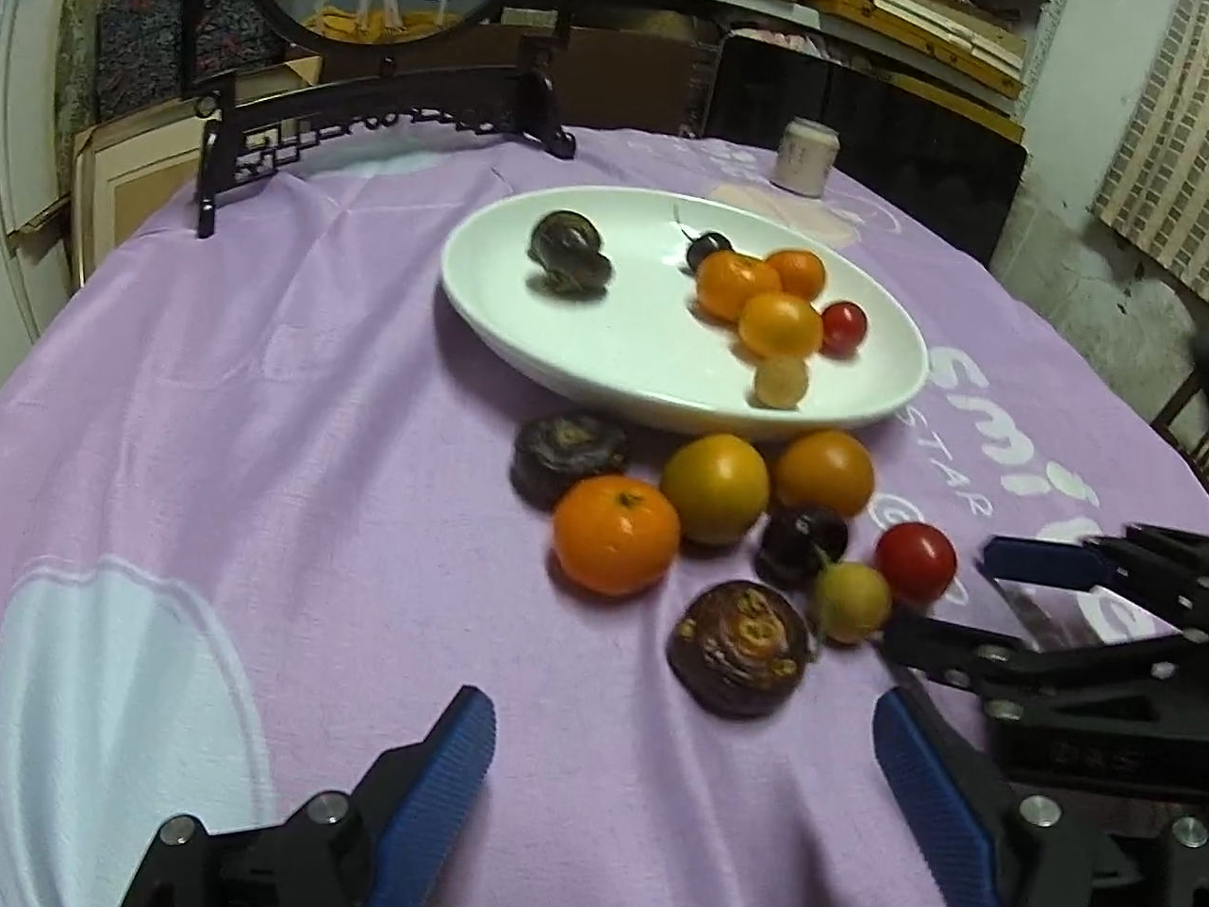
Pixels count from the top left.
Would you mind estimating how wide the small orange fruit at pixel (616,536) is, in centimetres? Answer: 3.7
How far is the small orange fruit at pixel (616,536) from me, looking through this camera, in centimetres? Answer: 15.9
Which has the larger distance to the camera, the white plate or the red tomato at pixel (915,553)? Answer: white plate
